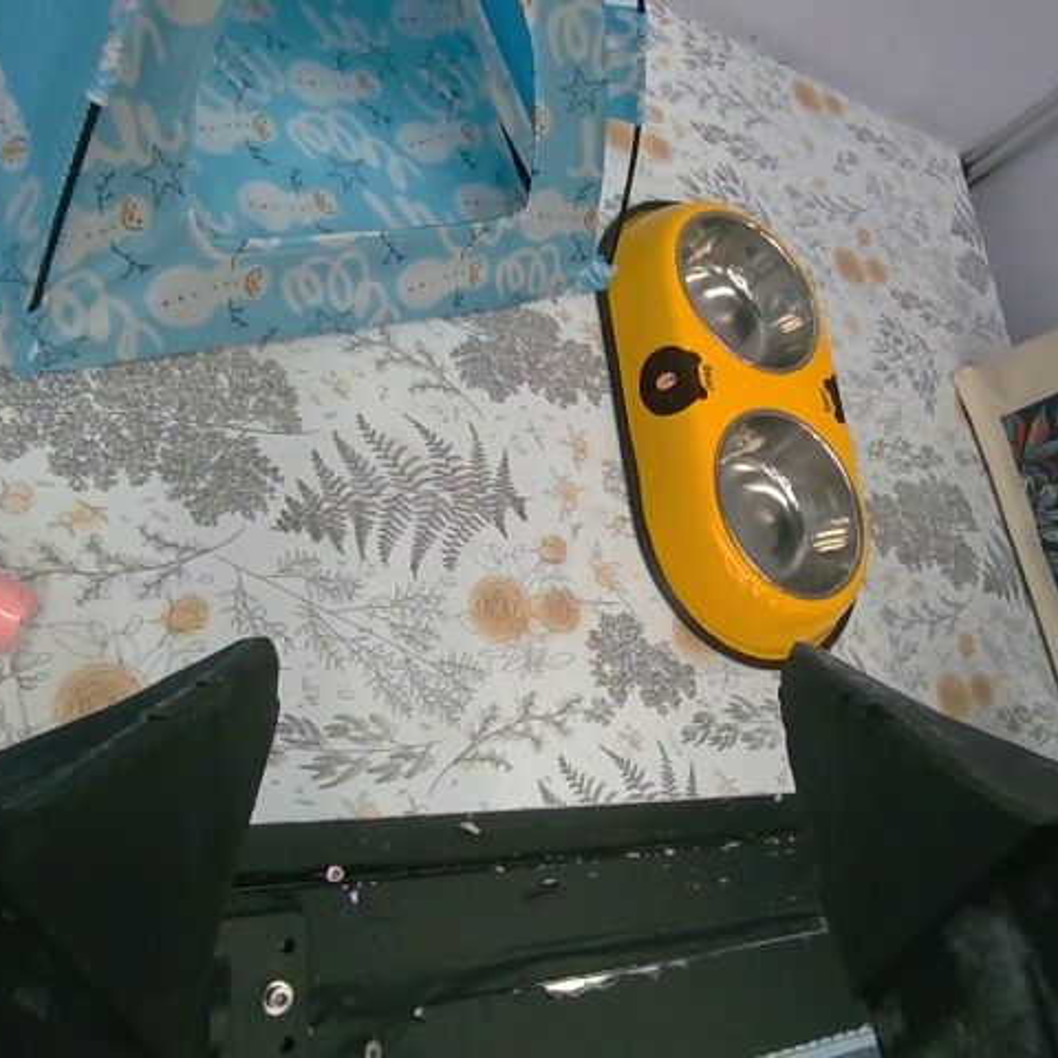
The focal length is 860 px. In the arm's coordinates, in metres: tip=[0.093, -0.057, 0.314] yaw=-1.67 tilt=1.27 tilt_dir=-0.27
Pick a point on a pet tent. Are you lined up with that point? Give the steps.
Pet tent: at (267, 177)
Where the gripper would land if lowered straight down: (215, 776)
Error right in the image ≈ -0.019 m, after correcting for the viewing angle (in raw pixels, the point is right of the landing spot)
Error up in the image ≈ 0.338 m
Image right, in the arm's axes = (cos(yaw), sin(yaw)) = (cos(-1.67), sin(-1.67)) = (-0.099, -0.995)
Image up, in the arm's axes = (-sin(yaw), cos(yaw)) = (0.995, -0.099)
Move = error right · image right + error up · image up = -0.019 · (-0.099, -0.995) + 0.338 · (0.995, -0.099) = (0.338, -0.015) m
Goal = tip + move = (0.093, -0.057) + (0.338, -0.015) = (0.431, -0.072) m
Length of the move = √(0.338² + (-0.015)²) = 0.338 m
Lined up (within 0.02 m)? 0.338 ≥ 0.02, so no
